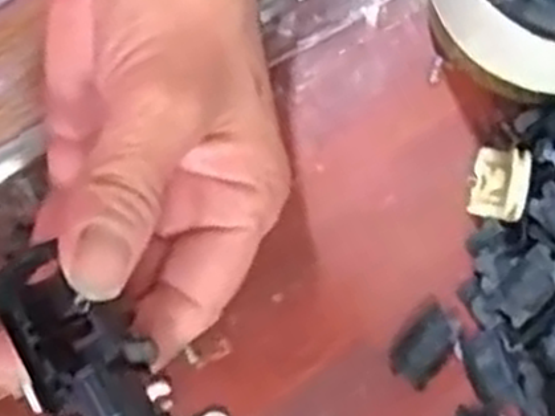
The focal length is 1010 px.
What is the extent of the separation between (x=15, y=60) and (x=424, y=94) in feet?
0.41

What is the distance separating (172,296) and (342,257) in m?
0.07

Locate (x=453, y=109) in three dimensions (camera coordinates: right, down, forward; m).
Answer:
(0.056, -0.031, 0.318)

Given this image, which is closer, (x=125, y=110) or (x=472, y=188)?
(x=125, y=110)

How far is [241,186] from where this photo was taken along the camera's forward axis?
0.26 metres

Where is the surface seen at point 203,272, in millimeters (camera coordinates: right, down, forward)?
(-18, 16, 257)

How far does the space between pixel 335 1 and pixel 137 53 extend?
103 millimetres

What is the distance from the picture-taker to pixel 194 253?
259 millimetres

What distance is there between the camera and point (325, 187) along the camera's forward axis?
0.32 m

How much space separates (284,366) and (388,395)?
3.3 cm

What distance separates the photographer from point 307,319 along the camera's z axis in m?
0.31

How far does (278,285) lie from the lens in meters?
0.32

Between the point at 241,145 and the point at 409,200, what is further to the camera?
the point at 409,200

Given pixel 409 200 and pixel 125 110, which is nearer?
pixel 125 110

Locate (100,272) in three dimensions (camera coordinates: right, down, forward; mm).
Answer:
(-39, 14, 229)

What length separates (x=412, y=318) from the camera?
310 mm

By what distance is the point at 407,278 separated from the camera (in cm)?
31.2

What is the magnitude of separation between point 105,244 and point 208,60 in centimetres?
5.1

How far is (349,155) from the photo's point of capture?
32.1 centimetres

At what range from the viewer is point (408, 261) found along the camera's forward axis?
12.32 inches

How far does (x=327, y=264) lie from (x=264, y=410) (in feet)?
0.15
